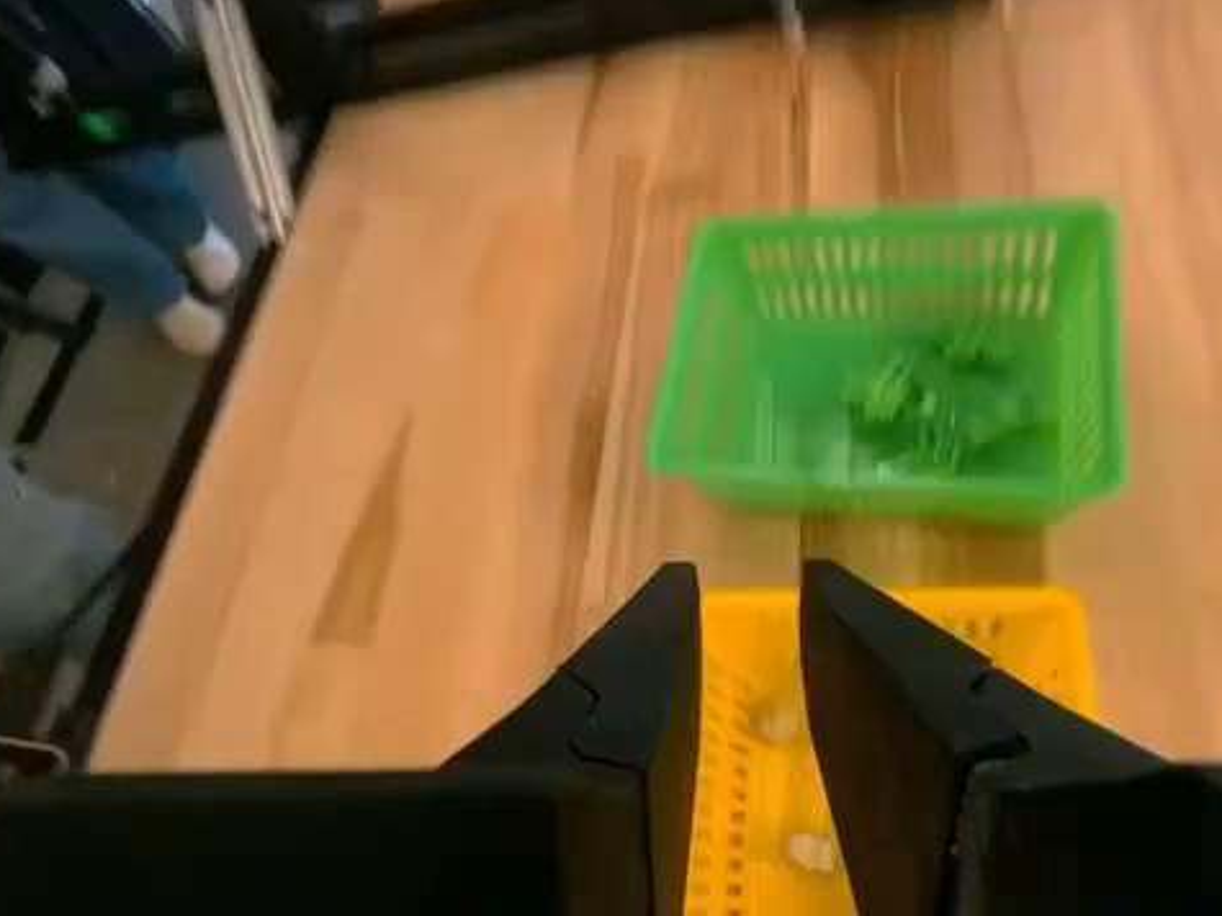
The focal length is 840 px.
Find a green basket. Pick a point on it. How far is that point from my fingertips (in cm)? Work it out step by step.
Where the fingertips would meet: pixel (763, 594), depth ~ 10.9 cm
Green basket: pixel (816, 289), depth ~ 34.3 cm
Forward = object depth - fingertip depth = 34.3 - 10.9 = 23.4 cm
Right of the fingertips ~ 4.4 cm
Down from the fingertips ~ -8.5 cm
Straight-line distance = sqrt(forward**2 + right**2 + down**2) = sqrt(23.4**2 + 4.4**2 + (-8.5)**2) = 25.3 cm
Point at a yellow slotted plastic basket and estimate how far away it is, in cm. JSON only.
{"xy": [760, 796], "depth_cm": 27.9}
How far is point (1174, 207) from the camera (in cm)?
34.0
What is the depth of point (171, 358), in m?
1.907
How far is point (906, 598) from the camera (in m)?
0.248
